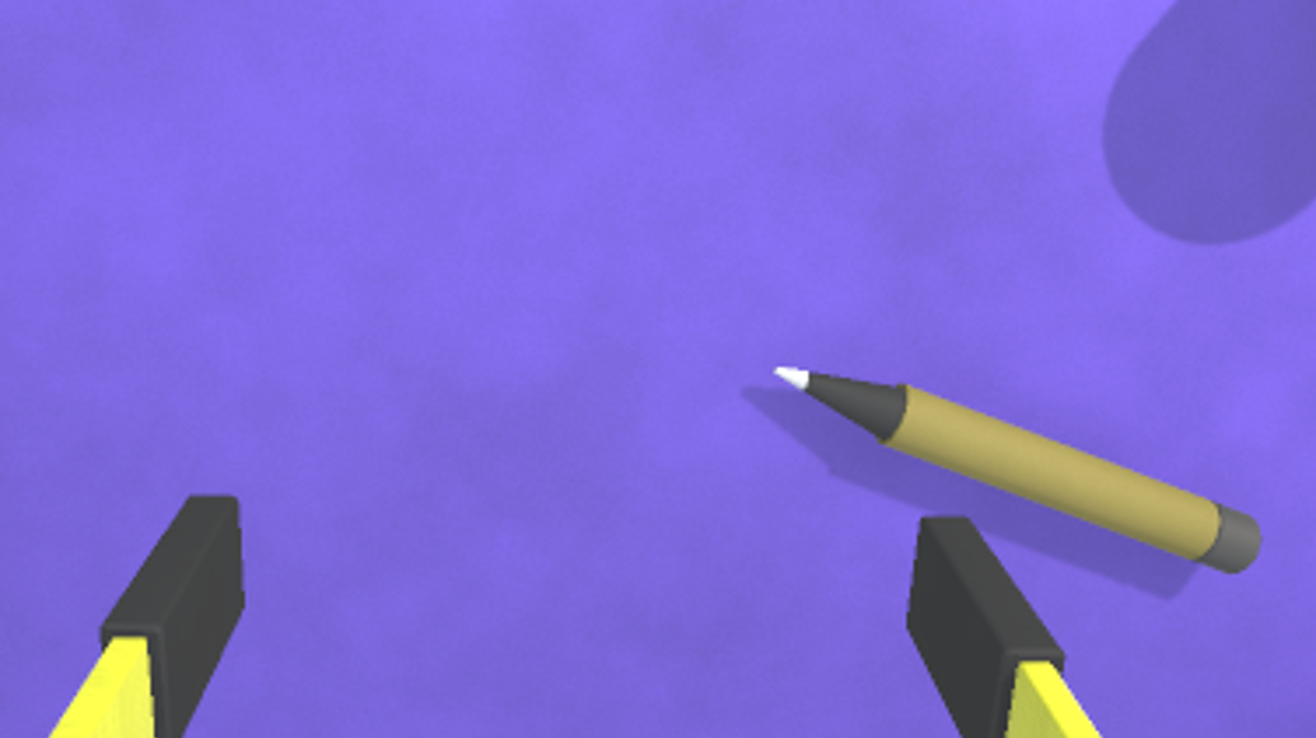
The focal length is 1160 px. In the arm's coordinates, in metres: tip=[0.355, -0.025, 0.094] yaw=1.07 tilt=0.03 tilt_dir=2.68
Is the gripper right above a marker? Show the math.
Marker: at (1041, 470)
Where the gripper would land: (573, 379)
Error right in the image ≈ 0.092 m
Error up in the image ≈ -0.011 m
Image right, in the arm's axes = (cos(yaw), sin(yaw)) = (cos(1.07), sin(1.07)) = (0.480, 0.877)
Image up, in the arm's axes = (-sin(yaw), cos(yaw)) = (-0.877, 0.480)
Move = error right × image right + error up × image up = 0.092 × (0.480, 0.877) + (-0.011) × (-0.877, 0.480) = (0.054, 0.075) m
Target = tip + move = (0.355, -0.025) + (0.054, 0.075) = (0.409, 0.050) m
Length of the move = √(0.054² + 0.075²) = 0.092 m
Lined up (within 0.02 m)? 0.092 ≥ 0.02, so no
